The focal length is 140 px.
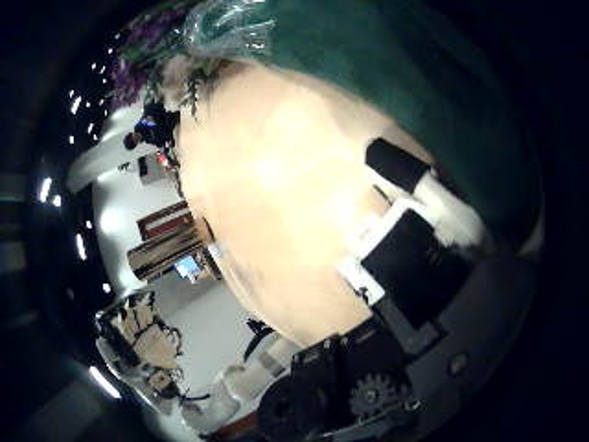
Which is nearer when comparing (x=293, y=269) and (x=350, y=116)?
(x=350, y=116)

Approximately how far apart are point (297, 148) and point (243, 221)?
138mm

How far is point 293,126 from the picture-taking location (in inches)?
3.18

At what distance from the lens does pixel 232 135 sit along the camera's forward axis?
13.2cm

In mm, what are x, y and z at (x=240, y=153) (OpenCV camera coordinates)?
(-50, -66, 135)

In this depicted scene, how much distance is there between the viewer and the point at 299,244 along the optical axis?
0.409ft

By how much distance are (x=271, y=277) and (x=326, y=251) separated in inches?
5.24

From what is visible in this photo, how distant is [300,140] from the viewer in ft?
0.269

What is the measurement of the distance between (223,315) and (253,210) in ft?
9.075

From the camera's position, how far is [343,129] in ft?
0.204

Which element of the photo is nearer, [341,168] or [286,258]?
[341,168]

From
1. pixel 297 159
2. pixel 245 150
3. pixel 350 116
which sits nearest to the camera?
pixel 350 116

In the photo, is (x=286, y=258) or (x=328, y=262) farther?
(x=286, y=258)

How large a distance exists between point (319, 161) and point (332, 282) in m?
0.099

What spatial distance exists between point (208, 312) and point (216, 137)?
2934 mm

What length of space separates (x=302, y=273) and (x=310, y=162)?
0.352ft

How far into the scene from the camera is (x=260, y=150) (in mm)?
111

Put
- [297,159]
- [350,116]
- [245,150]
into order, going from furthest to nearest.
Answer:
[245,150]
[297,159]
[350,116]

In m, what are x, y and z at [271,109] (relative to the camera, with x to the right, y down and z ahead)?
(-0.012, -0.078, 0.086)

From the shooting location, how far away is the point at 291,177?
100 millimetres

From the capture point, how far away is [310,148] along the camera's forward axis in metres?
0.080

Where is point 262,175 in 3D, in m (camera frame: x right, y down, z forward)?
(-0.024, -0.038, 0.123)

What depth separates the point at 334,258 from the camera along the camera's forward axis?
0.102 m
